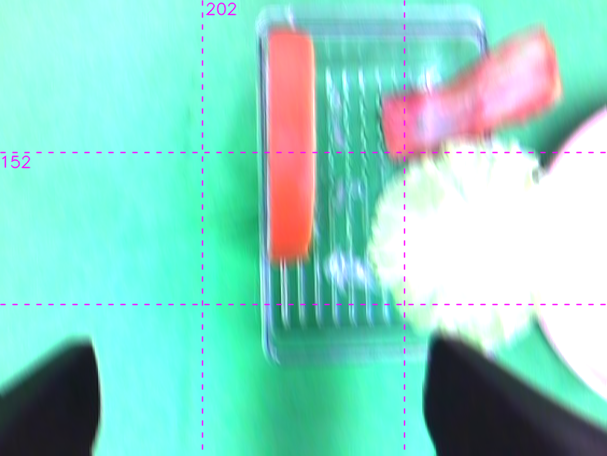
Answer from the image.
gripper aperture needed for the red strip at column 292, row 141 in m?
0.020 meters.
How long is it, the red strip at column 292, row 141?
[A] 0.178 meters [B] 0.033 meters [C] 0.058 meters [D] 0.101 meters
[D] 0.101 meters
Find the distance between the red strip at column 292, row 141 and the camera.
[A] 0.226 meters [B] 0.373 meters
[A] 0.226 meters
